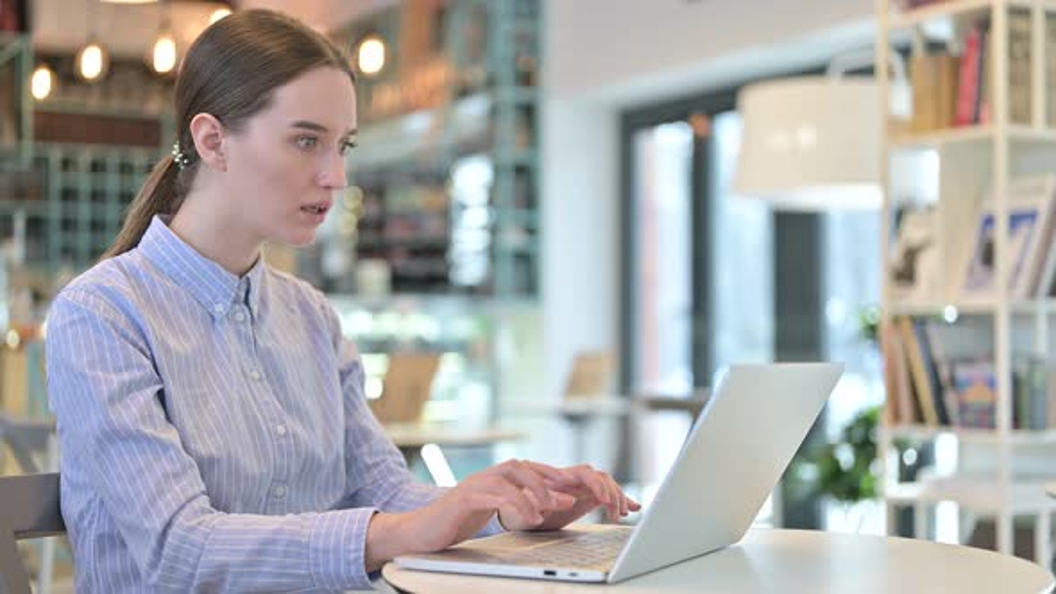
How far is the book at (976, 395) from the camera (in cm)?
371.9
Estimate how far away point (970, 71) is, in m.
3.787
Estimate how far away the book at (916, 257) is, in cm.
399.6
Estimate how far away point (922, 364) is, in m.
3.857
